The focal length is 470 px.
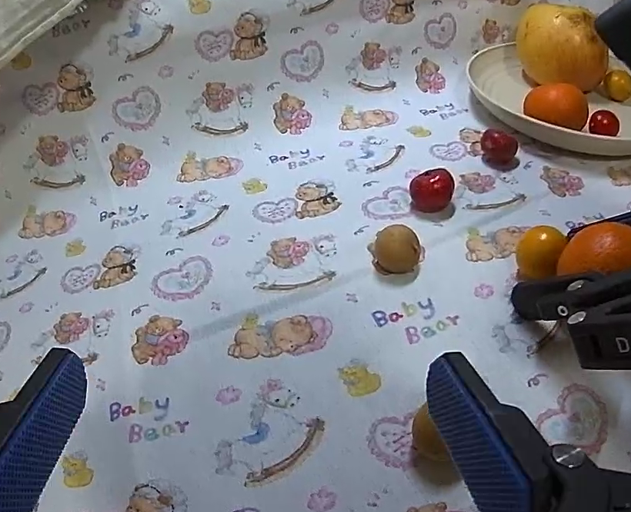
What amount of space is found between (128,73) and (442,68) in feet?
0.877

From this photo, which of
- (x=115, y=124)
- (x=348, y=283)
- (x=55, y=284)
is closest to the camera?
(x=348, y=283)

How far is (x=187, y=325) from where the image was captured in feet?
0.762

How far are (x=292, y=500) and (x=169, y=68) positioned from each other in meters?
0.284

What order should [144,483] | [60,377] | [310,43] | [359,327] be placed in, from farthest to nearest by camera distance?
[310,43]
[359,327]
[144,483]
[60,377]

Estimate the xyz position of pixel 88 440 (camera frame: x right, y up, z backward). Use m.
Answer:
(-0.100, -0.087, -0.186)

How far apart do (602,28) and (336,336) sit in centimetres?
16.8

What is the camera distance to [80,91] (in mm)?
287

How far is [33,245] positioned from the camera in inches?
11.82

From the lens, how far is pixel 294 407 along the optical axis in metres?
0.193

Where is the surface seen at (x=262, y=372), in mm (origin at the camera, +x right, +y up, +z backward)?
(-23, -53, -208)

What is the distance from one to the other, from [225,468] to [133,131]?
0.251 m

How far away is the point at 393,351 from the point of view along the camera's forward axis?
0.208 metres

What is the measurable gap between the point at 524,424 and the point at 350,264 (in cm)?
17.1

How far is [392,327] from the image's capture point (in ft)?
0.715

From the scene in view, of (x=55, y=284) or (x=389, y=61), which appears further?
(x=389, y=61)

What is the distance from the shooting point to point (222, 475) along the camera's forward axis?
0.172 meters

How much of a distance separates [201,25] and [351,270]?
0.648 feet

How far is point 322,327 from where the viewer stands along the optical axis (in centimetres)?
22.3

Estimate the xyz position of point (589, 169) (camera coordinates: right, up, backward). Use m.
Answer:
(0.192, 0.056, -0.285)

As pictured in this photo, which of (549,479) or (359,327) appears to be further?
(359,327)

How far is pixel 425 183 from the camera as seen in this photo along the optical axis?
10.41 inches

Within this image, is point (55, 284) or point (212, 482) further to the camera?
point (55, 284)
